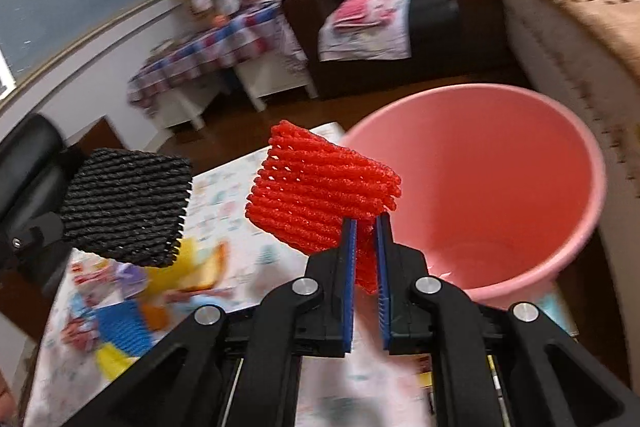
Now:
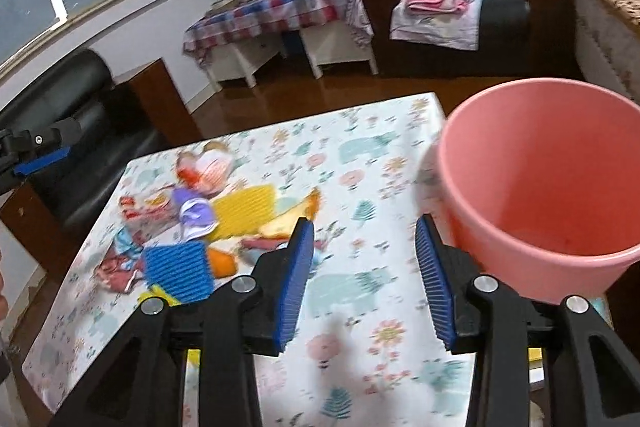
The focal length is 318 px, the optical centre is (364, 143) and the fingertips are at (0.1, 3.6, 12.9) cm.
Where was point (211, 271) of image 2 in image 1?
[147, 326]
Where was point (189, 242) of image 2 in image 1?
[127, 300]
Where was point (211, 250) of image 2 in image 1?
[144, 307]
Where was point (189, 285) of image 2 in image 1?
[132, 340]
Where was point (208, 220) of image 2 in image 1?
[140, 279]
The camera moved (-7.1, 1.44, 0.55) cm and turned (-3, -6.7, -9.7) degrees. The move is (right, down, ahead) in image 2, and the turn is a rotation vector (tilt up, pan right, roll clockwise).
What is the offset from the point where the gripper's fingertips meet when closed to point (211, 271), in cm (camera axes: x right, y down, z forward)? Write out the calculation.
Match in image 1: (147, 326)
Lens distortion: too large to triangulate
Estimated depth ~ 23.4 cm
Right of the camera ~ -13.1 cm
Down from the camera ~ 11.0 cm
Offset = (right, down, depth) - fingertips = (-13.1, 11.0, 23.4) - (0.1, 3.6, 12.9) = (-13.2, 7.4, 10.5) cm
Between the fingers? no
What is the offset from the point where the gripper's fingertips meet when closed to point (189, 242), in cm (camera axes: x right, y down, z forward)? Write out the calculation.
Match in image 1: (127, 300)
Lens distortion: too large to triangulate
Estimated depth ~ 23.7 cm
Right of the camera ~ -15.2 cm
Down from the camera ~ 8.6 cm
Offset = (right, down, depth) - fingertips = (-15.2, 8.6, 23.7) - (0.1, 3.6, 12.9) = (-15.3, 5.0, 10.8) cm
Between the fingers? no
